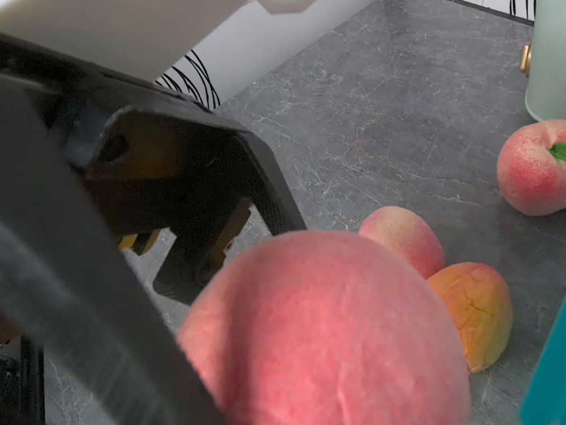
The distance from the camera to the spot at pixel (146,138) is 0.108 m.
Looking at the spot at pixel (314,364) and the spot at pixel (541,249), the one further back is the spot at pixel (541,249).
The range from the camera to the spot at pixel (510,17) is 0.485 m.
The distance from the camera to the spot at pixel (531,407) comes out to 0.155 m.
